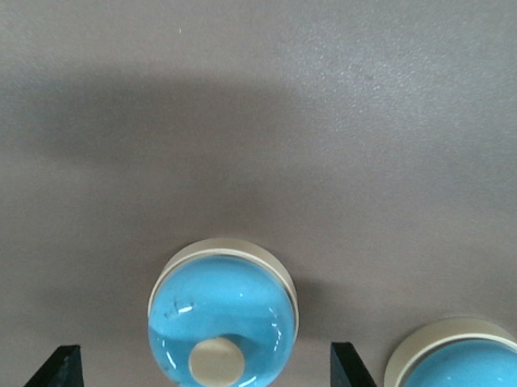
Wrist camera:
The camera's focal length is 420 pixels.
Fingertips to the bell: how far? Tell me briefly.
The Euclidean distance from the gripper fingertips to the bell is 0.019 m.

